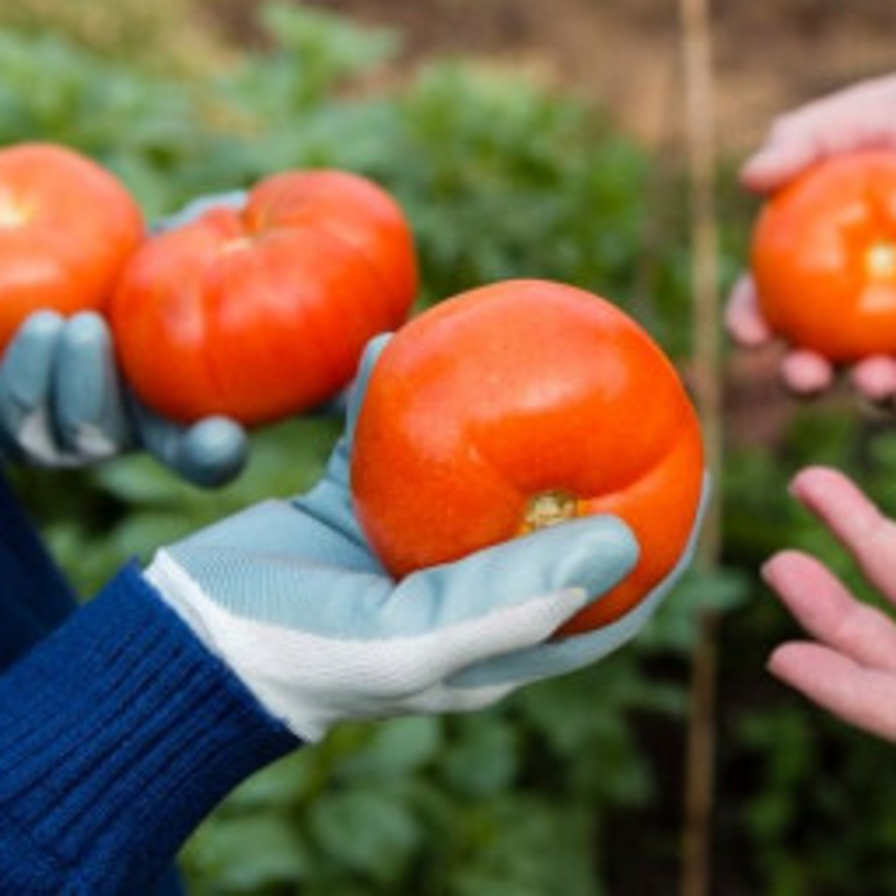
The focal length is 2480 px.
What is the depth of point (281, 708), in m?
0.715
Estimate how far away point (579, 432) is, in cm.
74.7
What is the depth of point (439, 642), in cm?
70.2
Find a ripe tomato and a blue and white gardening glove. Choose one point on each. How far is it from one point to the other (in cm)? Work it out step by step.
Ripe tomato: at (526, 435), depth ≈ 74.5 cm
Blue and white gardening glove: at (379, 621), depth ≈ 70.8 cm
Gap across the image ≈ 6.6 cm
Depth gap = 74.5 − 70.8 = 3.7 cm
Total distance = √(gap across the image² + depth gap²) = √(6.6² + 3.7²) = 7.6 cm
